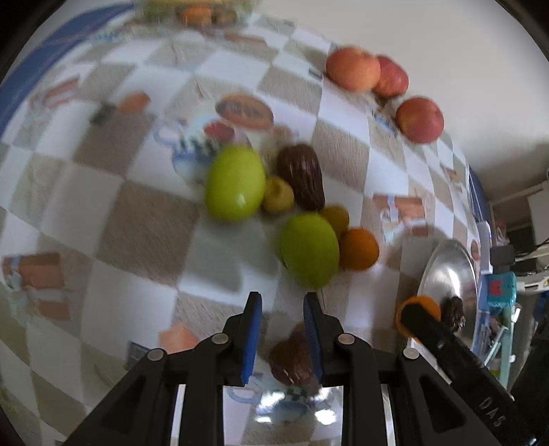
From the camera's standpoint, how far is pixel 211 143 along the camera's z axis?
0.16m

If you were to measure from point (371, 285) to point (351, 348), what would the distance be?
12.7cm

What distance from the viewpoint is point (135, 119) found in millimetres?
138

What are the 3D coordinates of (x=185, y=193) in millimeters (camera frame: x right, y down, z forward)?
(-63, -22, 142)

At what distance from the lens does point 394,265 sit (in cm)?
19.4

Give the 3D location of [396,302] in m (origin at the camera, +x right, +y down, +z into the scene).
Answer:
(0.125, 0.079, 0.184)

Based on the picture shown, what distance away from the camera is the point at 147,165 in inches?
5.36

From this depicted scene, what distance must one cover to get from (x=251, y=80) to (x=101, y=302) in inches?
9.07

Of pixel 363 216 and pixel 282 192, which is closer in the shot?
pixel 282 192

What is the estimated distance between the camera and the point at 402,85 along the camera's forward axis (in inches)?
9.38

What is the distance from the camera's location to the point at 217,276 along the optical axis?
0.14 metres

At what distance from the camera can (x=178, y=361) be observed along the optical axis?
0.06 m

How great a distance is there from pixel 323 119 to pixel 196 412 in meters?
0.23

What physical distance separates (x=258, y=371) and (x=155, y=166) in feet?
0.55

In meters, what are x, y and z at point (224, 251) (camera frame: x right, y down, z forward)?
(-0.034, 0.019, 0.142)

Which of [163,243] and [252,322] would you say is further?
[163,243]

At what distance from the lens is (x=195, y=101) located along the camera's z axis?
0.523 ft

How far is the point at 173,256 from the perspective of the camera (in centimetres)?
12.9

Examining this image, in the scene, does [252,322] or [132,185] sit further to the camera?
[132,185]

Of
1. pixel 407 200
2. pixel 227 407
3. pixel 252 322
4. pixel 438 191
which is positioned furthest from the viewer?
pixel 438 191

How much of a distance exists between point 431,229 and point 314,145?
0.615 feet

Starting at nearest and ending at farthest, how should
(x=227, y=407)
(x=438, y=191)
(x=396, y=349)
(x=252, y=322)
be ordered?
(x=252, y=322), (x=227, y=407), (x=396, y=349), (x=438, y=191)

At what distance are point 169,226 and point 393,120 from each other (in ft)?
1.07
